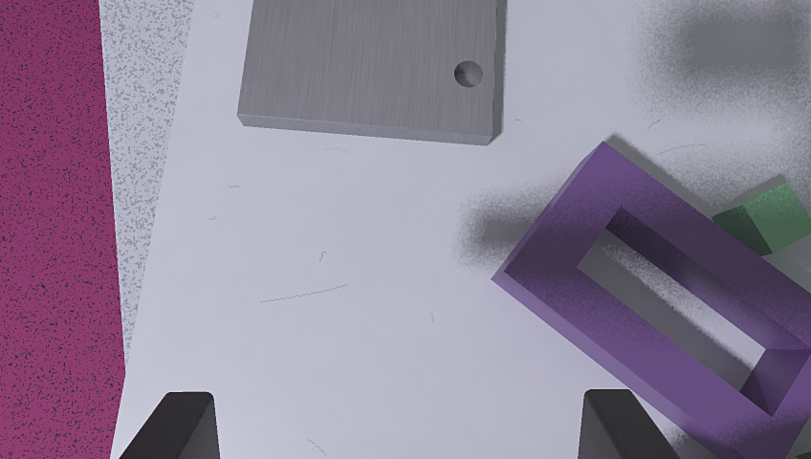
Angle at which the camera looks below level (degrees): 78 deg
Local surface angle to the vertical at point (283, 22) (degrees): 90 deg
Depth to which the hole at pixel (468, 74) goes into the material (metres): 0.011 m
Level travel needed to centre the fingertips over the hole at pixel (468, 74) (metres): 0.142 m
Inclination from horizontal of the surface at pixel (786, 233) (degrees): 0 deg
